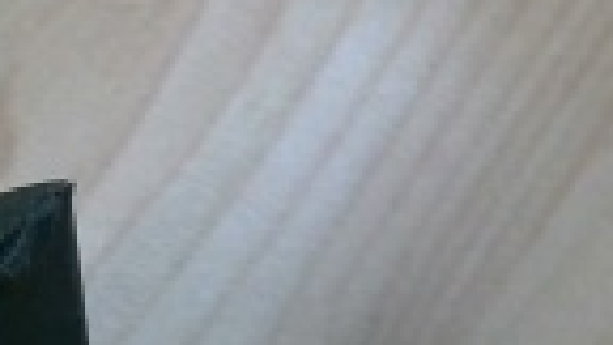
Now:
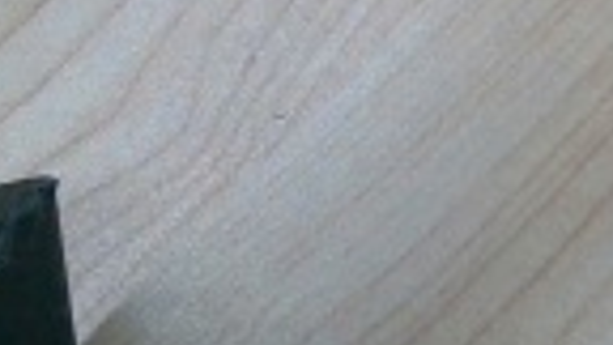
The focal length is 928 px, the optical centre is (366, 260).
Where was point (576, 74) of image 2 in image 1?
out of view
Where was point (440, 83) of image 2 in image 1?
[550, 336]
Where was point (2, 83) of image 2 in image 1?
out of view
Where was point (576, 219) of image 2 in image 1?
out of view
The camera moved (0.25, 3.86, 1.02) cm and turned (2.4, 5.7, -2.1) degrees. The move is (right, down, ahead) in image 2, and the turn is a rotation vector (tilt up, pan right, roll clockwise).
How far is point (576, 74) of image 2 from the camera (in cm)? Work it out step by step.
In image 1: out of view, so can't triangulate
Depth by eye ~ 11.7 cm
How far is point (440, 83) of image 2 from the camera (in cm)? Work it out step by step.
In image 1: (550, 336)
Lens distortion: small
Corrected for the turn = (550, 336) rotated by (-2.4, -5.7, 2.1) degrees = (453, 379)
Parallax in y = 379 - 83 = 296 px
Pixels from centre = 379 - 260 = 119 px
Depth = (focal length * move down - pixels from centre * move ahead) / parallax = (928 * 3.86 - 119 * 1.02) / 296 = (3582.08 - 121.38) / 296 = 3460.7 / 296 = 11.7 cm
